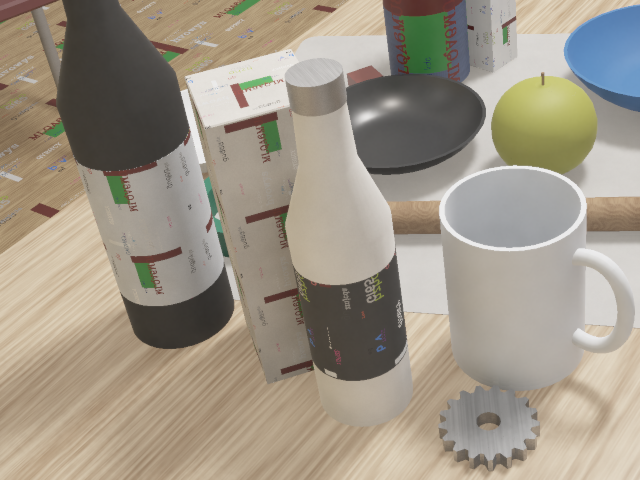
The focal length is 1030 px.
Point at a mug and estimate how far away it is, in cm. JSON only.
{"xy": [527, 287], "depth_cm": 59.1}
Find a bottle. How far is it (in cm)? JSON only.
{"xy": [344, 258], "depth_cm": 55.7}
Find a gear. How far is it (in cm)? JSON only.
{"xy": [496, 441], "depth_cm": 60.0}
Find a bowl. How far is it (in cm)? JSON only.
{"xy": [412, 121], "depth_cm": 90.7}
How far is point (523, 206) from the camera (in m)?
0.655
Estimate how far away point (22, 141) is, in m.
2.450
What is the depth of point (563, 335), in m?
0.622
